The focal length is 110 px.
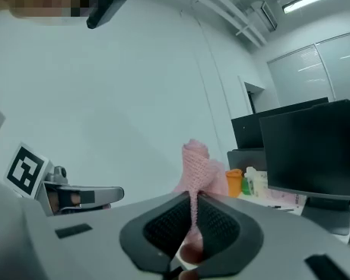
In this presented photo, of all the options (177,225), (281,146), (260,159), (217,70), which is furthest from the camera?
(217,70)

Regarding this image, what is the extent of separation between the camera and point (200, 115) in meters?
1.001

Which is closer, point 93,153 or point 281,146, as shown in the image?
point 281,146

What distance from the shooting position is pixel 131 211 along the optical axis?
0.069 metres

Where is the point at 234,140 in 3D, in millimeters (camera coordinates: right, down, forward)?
(684, 17, 1210)

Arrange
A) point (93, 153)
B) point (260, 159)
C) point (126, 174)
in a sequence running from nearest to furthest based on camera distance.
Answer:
point (260, 159) → point (93, 153) → point (126, 174)

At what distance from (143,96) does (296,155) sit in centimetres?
90.0

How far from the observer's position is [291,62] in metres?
1.405

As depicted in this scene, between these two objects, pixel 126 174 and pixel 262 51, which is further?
pixel 262 51

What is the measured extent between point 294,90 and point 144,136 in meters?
3.001

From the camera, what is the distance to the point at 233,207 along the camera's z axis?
0.069m

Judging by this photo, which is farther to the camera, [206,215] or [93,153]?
[93,153]

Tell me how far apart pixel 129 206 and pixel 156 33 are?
133.6 centimetres

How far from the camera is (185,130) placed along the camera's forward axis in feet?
2.998

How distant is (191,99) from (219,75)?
0.634 metres

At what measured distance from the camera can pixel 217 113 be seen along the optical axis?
111.1cm

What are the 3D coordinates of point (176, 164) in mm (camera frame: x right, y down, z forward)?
(12, 177, 844)

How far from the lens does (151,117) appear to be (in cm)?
79.0

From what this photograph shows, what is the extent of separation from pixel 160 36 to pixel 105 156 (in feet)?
3.747

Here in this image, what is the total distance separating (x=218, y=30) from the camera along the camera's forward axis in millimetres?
1434

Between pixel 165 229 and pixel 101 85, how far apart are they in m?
0.847

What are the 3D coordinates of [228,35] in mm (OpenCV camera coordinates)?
(980, -2076, 1613)

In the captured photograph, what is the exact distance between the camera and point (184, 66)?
3.192 feet
